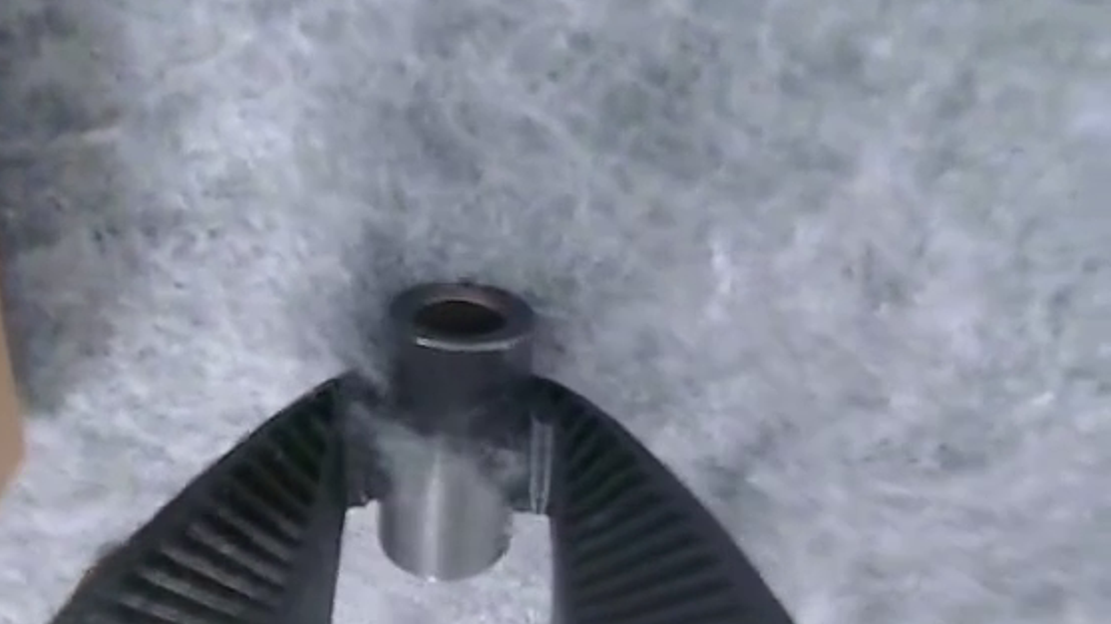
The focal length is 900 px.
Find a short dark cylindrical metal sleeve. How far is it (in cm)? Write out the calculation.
Pixel: (461, 335)
Edges: (445, 578), (464, 283)
Size in pixels = √((464 - 445)² + (578 - 283)²) = 296 px
Real size ≈ 3.6 cm
Distance from the camera = focal length × real size / size in pixels = 900 × 3.6 / 296 = 10.9 cm
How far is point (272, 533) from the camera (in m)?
0.094
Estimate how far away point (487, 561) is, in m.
0.112
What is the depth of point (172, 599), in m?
0.084
